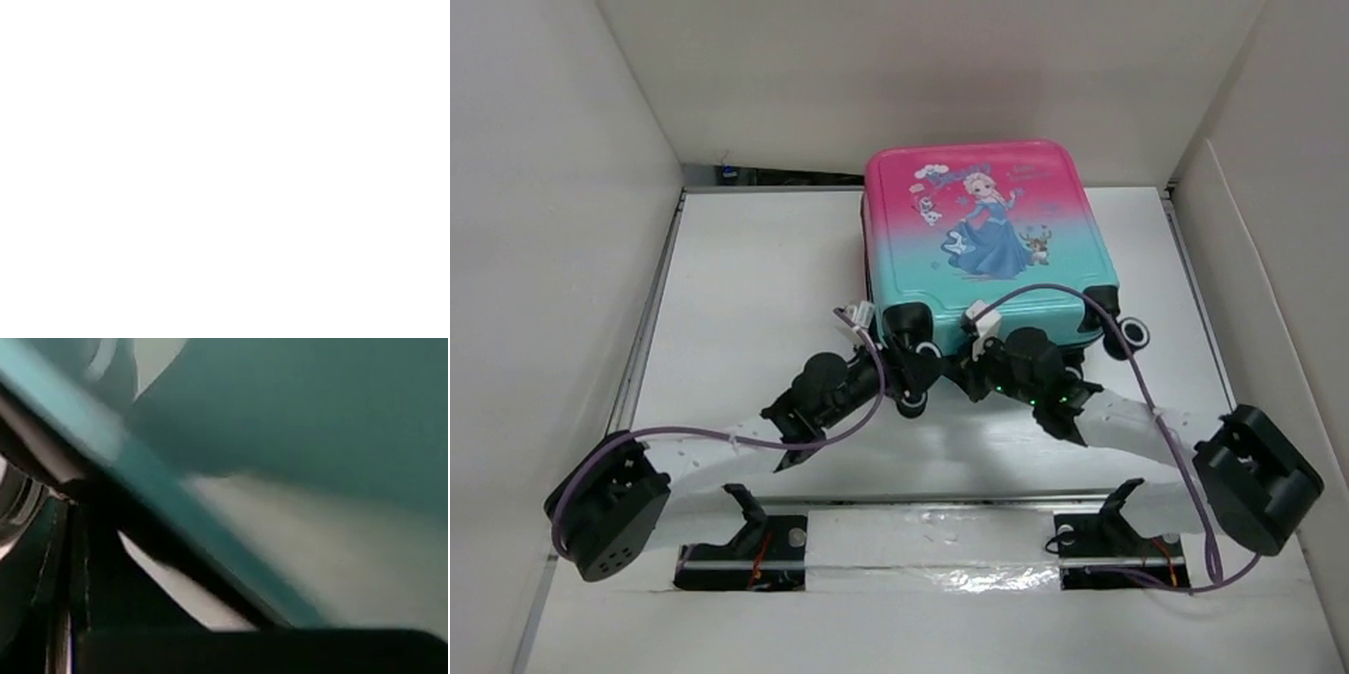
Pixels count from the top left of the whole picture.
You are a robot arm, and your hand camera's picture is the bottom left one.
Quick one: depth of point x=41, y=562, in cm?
about 10.2cm
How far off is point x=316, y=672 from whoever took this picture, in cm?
about 3.5cm
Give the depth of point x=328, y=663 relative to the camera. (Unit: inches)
about 1.4in
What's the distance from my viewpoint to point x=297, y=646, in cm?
about 3.6cm
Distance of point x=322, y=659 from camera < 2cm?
no
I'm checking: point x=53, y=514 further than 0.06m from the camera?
yes
